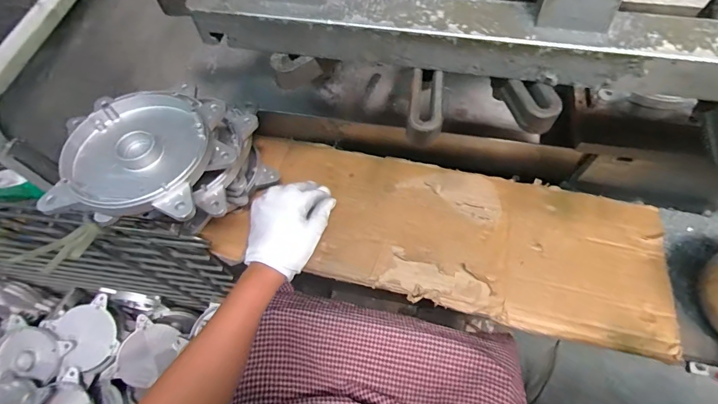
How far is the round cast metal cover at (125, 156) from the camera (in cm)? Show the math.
Endpoints: (61, 152), (236, 159)
Actual size ~ 18.2 cm
Apparent size = sqrt((236 - 61)**2 + (159 - 152)**2) = 175 px
Focal length ~ 390 px
Distance from the camera = focal length * actual size / apparent size = 390 * 18.2 / 175 = 40.6 cm
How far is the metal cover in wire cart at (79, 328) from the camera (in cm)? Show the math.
Endpoints: (40, 326), (106, 294)
Actual size ~ 15.6 cm
Apparent size = sqrt((106 - 40)**2 + (326 - 294)**2) = 73 px
Distance from the camera = focal length * actual size / apparent size = 390 * 15.6 / 73 = 83.3 cm
